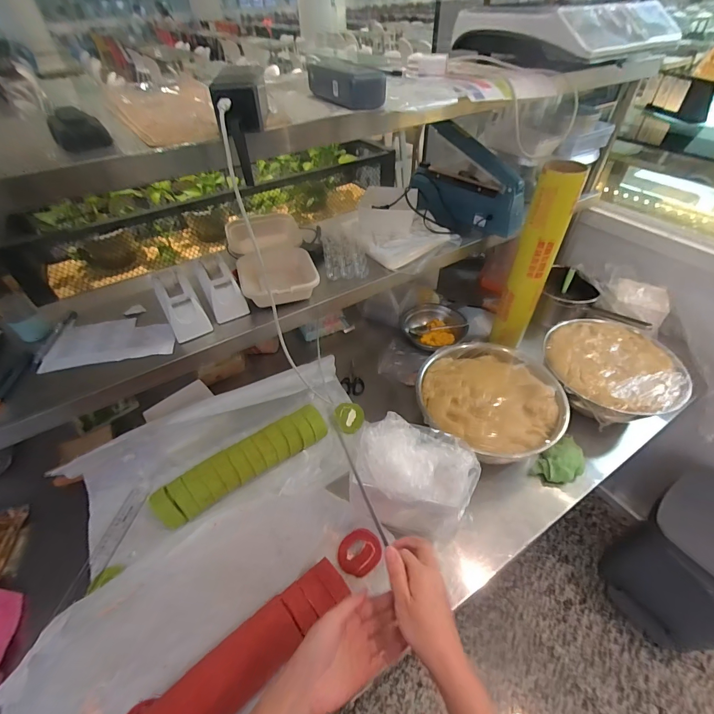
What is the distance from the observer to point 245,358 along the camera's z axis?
3.278 ft

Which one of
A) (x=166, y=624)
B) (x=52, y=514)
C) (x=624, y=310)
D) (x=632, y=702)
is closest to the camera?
(x=166, y=624)

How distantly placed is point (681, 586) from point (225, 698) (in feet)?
5.049

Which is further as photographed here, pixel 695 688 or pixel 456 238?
pixel 695 688

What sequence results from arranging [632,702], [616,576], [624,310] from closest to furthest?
[624,310], [632,702], [616,576]

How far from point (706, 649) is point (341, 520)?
143.8cm

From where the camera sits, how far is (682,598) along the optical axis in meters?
1.256

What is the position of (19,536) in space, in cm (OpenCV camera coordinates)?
(-67.8, 35.9, 72.3)

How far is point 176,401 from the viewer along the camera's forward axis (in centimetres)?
84.6

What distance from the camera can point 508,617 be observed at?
49.26 inches

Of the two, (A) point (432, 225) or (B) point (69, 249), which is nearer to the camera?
(A) point (432, 225)

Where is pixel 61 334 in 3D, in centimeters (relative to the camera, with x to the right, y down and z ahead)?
(-54.3, -4.1, 66.4)

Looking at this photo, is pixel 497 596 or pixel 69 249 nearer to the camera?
pixel 69 249

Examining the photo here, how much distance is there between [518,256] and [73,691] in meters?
1.110

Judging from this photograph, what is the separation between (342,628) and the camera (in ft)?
1.366

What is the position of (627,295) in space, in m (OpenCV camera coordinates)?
(0.717, -0.162, 0.980)

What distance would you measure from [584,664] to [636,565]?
0.396 metres

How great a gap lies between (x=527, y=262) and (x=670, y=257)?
0.543 metres

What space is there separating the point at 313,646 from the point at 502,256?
3.673 ft

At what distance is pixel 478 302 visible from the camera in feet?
3.920

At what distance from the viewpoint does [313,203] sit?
4.300 ft

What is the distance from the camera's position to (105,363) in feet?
1.961

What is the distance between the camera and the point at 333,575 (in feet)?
1.936
